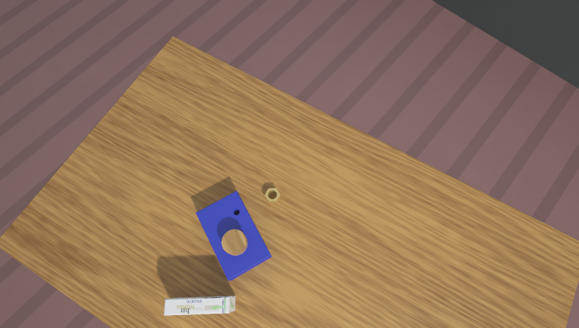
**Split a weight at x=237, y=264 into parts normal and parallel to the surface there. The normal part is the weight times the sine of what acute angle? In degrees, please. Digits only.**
90

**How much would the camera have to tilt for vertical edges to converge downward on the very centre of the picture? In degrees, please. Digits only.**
20

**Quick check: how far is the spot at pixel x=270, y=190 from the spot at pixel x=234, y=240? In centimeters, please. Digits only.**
6

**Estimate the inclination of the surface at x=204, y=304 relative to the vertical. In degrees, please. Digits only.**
90

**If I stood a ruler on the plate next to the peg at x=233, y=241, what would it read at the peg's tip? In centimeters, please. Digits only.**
1

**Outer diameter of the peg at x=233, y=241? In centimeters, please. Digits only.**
2

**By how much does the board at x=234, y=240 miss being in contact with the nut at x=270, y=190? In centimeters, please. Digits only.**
2

